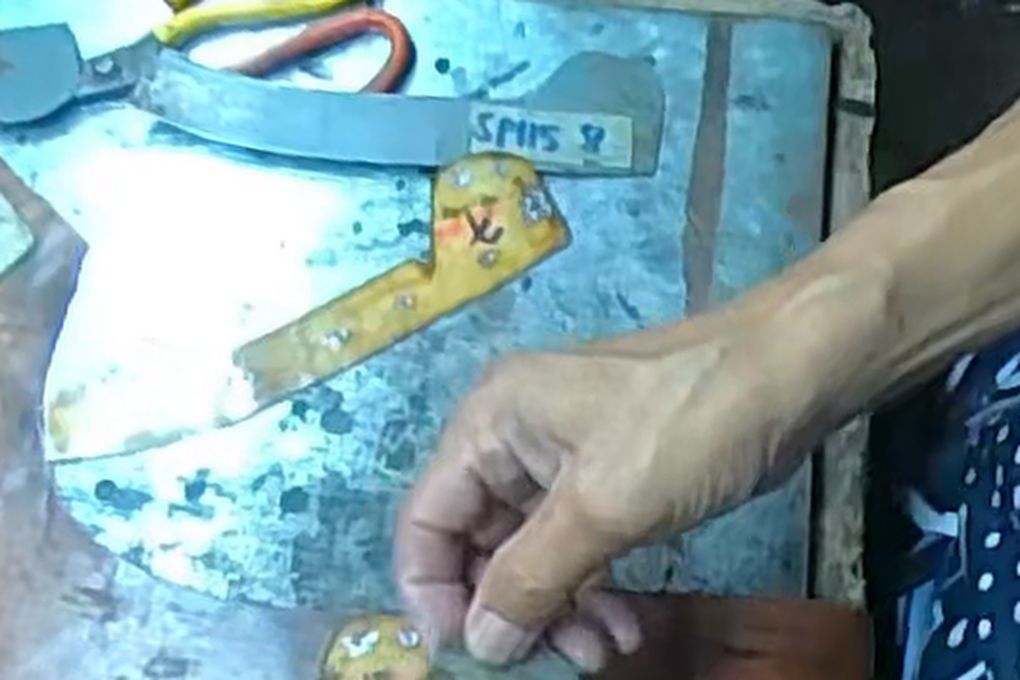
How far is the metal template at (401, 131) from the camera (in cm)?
52.6
